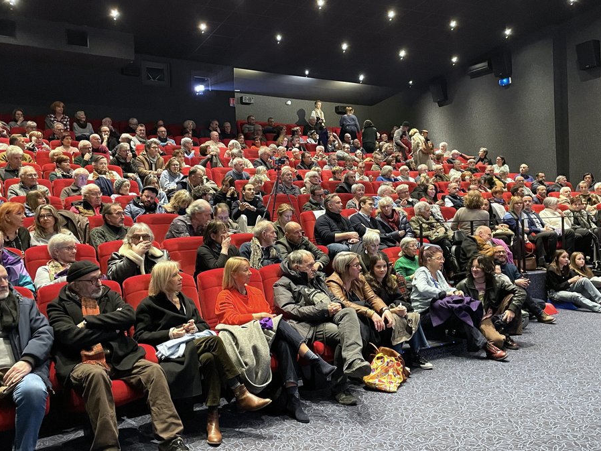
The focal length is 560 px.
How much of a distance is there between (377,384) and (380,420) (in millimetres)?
437

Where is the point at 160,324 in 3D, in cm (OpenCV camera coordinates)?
(-66, 47, 265)

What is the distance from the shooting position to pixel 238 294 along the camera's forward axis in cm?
300

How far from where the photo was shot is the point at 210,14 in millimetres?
8111

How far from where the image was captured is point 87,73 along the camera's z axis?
9.30m

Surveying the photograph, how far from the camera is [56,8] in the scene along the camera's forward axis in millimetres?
7553

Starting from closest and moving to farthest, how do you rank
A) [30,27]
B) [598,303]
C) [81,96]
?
1. [598,303]
2. [30,27]
3. [81,96]

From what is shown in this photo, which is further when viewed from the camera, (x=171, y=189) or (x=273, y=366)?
(x=171, y=189)

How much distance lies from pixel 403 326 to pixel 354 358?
1.87 ft

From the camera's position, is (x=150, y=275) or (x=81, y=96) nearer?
(x=150, y=275)

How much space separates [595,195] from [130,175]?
562 centimetres

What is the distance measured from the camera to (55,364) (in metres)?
2.28

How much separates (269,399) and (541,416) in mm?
1222

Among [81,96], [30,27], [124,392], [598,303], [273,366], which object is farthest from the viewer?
[81,96]

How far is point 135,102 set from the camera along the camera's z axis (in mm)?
9824

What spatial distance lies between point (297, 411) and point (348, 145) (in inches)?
311

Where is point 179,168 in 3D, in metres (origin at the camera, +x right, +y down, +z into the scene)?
(-1.22, -0.58, 5.67)

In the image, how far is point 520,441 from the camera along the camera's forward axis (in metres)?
2.20

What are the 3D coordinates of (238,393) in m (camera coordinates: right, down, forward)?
(-0.28, 0.77, 2.55)

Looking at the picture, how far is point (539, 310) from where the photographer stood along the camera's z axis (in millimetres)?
4300

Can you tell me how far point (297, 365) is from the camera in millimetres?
2844

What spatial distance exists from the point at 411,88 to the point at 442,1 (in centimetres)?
472

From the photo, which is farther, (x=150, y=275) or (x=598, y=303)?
(x=598, y=303)
